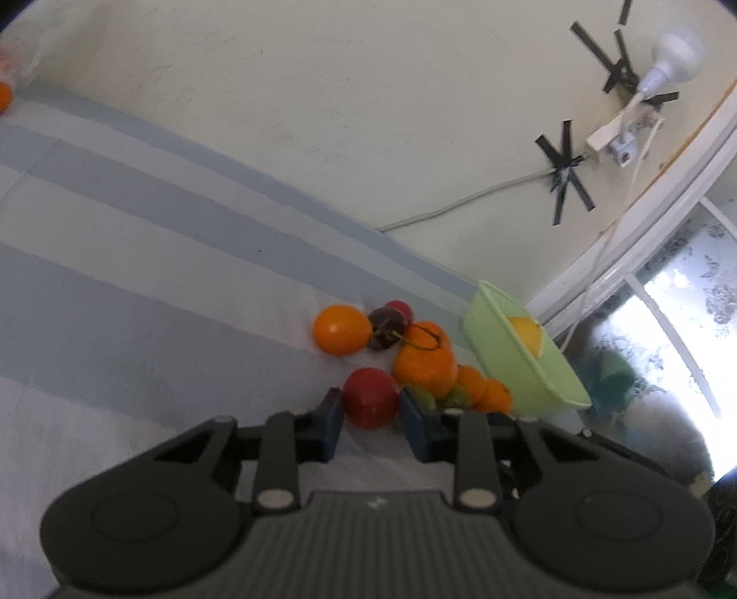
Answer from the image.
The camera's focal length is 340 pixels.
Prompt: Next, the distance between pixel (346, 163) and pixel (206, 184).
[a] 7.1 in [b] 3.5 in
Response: a

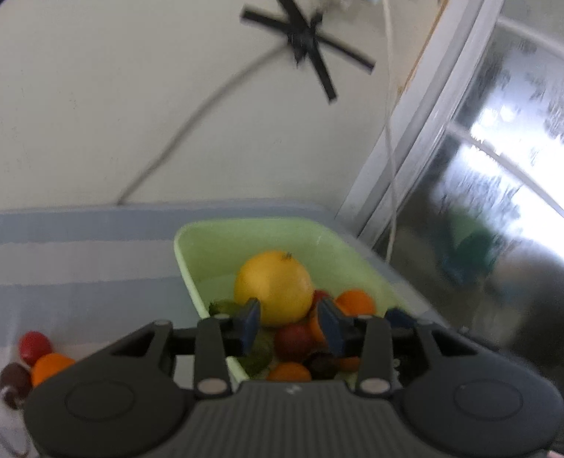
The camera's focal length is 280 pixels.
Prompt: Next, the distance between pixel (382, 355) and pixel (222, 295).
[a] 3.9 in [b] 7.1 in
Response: b

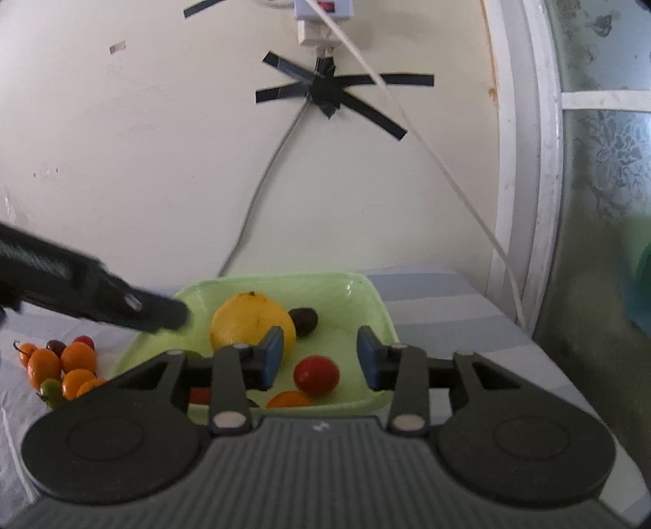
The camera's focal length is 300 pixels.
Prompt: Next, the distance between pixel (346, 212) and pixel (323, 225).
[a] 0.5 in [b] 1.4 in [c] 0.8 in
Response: b

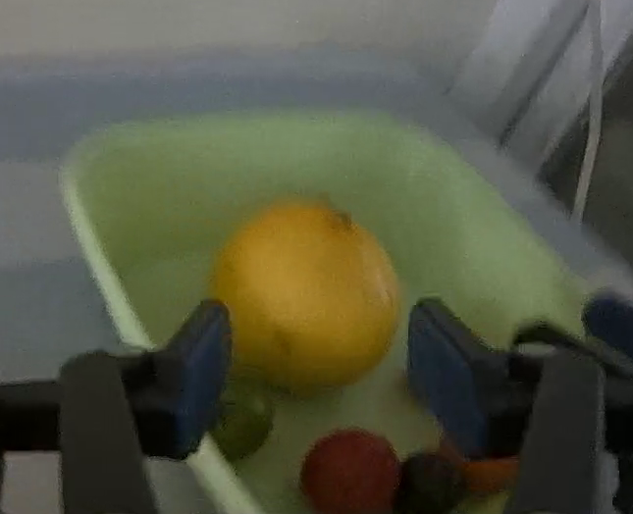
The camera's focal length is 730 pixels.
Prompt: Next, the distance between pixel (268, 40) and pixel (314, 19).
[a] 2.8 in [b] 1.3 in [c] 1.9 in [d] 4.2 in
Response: b

